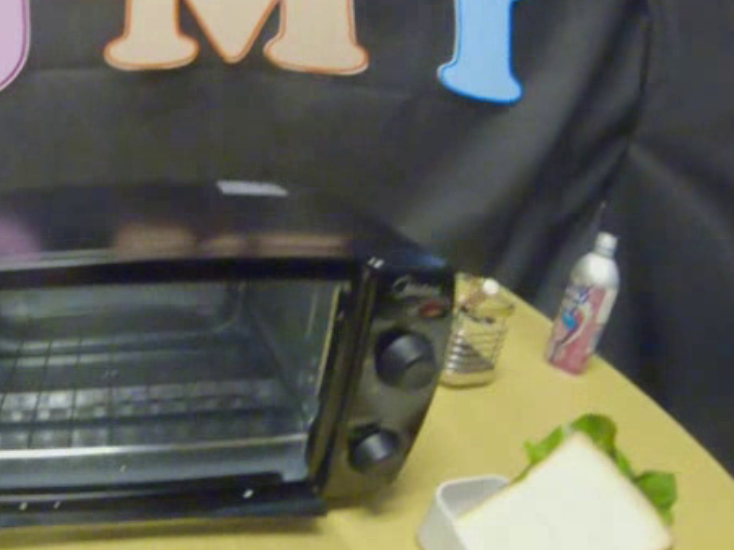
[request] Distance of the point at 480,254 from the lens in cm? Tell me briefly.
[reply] Roughly 95.8 centimetres from the viewpoint.
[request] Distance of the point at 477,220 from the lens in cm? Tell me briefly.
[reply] Roughly 92.2 centimetres from the viewpoint.
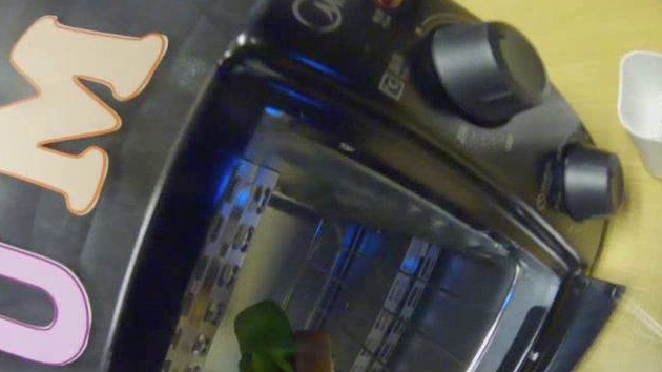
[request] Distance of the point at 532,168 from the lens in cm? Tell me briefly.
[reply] Roughly 10.4 centimetres from the viewpoint.
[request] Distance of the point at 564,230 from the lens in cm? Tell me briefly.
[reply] Roughly 11.4 centimetres from the viewpoint.
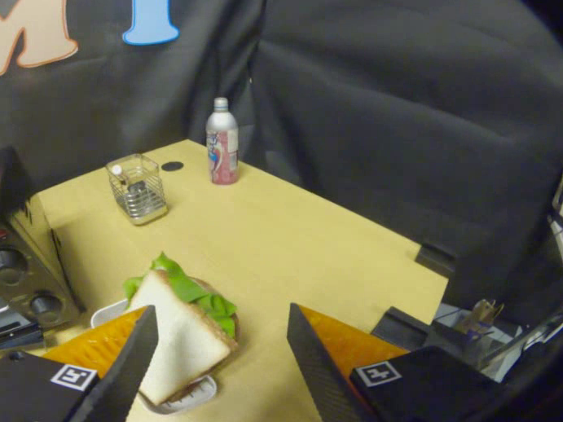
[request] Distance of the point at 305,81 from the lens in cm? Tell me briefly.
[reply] Roughly 76.0 centimetres from the viewpoint.
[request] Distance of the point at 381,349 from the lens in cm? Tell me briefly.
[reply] Roughly 9.5 centimetres from the viewpoint.
